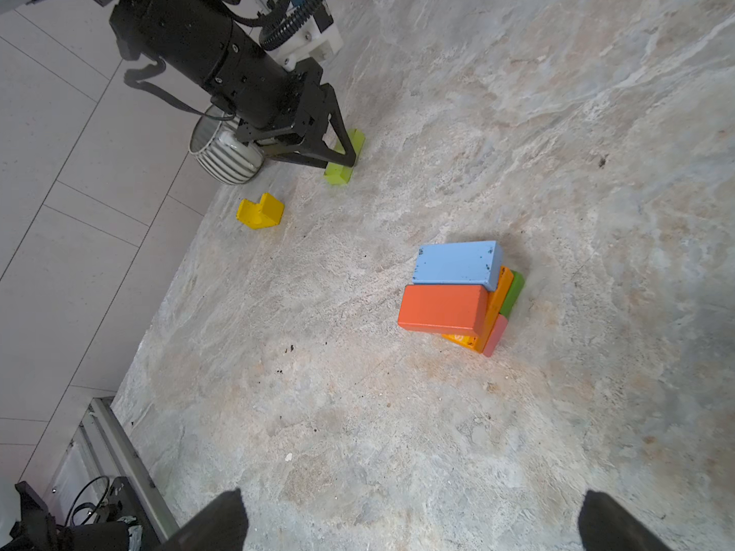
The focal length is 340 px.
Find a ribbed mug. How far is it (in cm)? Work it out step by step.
Location: (226, 150)
Endpoints: (198, 121), (251, 178)
Span in the image = √((251 − 198)² + (178 − 121)²) = 78 px
True span ≈ 11.4 cm
Distance from the camera = focal length × true span ÷ span in the image = 340 × 11.4 ÷ 78 = 49.7 cm
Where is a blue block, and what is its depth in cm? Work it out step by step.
Location: (454, 261)
Endpoints: (417, 258), (500, 266)
Span in the image = √((500 − 417)² + (266 − 258)²) = 83 px
True span ≈ 6.2 cm
Distance from the camera = focal length × true span ÷ span in the image = 340 × 6.2 ÷ 83 = 25.4 cm
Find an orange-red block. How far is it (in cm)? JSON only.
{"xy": [441, 306], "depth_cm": 23.4}
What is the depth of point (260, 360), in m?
0.39
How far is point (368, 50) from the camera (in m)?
0.48
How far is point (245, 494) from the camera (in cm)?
33.8
